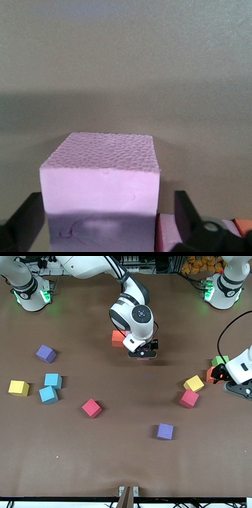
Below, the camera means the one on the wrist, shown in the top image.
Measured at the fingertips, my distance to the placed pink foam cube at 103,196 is 5.3 cm.
